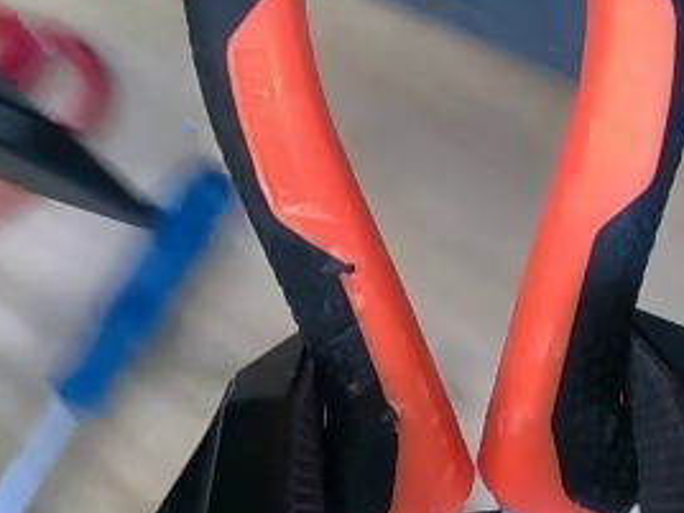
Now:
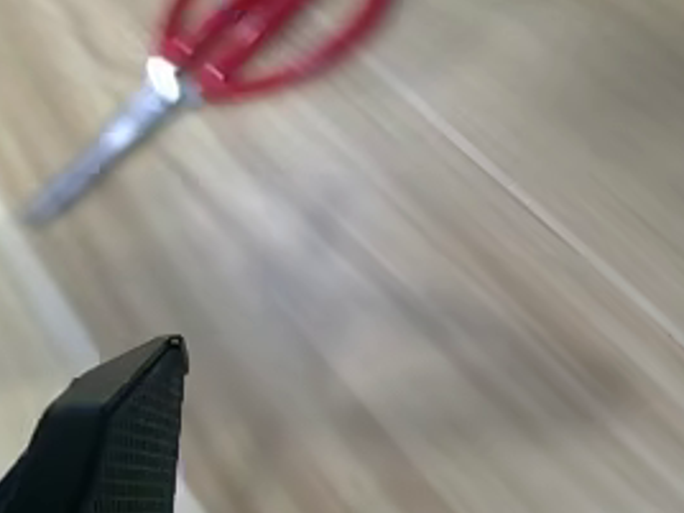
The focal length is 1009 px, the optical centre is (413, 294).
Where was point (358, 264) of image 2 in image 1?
[146, 379]
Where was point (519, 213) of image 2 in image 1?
hidden
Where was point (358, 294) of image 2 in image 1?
[154, 412]
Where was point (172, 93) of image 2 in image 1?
out of view
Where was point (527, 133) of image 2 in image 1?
hidden
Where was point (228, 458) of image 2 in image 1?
out of view
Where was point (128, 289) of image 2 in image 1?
out of view
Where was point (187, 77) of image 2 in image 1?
out of view
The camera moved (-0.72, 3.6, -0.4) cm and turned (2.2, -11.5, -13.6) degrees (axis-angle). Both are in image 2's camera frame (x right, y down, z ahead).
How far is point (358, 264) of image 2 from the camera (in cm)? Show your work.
Same point in image 1: (146, 379)
Lens distortion: small
Corrected for the turn = (146, 379) rotated by (-2.2, 11.5, 13.6) degrees = (336, 375)
Disparity in y = 375 − 264 = 111 px
Pixels from centre = 375 − 294 = 81 px
Depth = (focal length × move down − pixels from centre × move ahead) ÷ disparity = (1009 × 3.6 − 81 × (-0.4)) ÷ 111 = (3632.4 − (-32.4)) ÷ 111 = 3664.8 ÷ 111 = 33.0 cm
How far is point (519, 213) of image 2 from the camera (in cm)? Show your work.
Same point in image 1: hidden, so can't triangulate
Depth ≈ 32.2 cm
